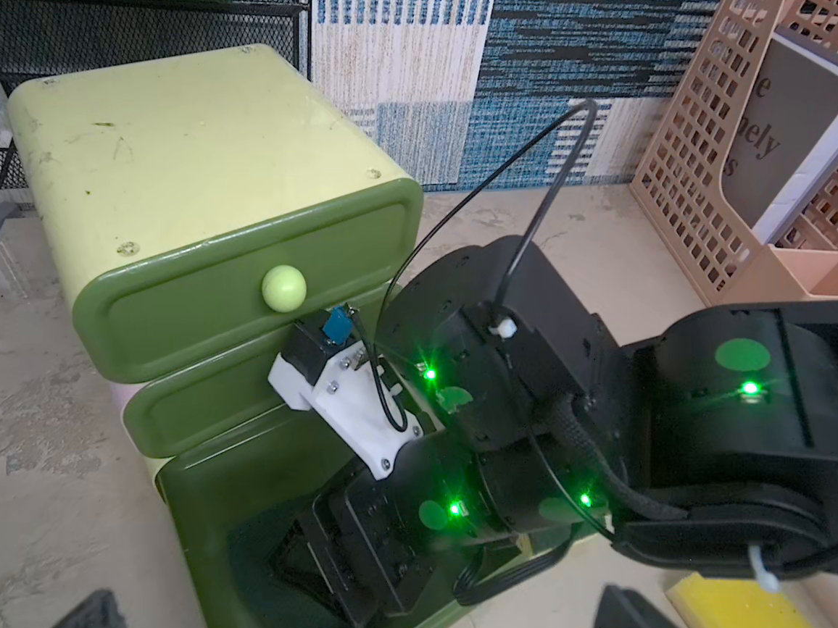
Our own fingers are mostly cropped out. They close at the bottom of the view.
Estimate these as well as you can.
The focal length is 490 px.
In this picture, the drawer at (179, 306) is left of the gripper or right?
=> Left
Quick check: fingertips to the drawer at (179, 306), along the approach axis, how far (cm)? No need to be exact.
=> 17 centimetres
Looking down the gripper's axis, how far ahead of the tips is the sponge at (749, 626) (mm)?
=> 154 millimetres
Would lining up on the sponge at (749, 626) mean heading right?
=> Yes
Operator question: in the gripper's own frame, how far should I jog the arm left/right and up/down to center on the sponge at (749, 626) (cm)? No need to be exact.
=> 26 centimetres to the right; 23 centimetres down
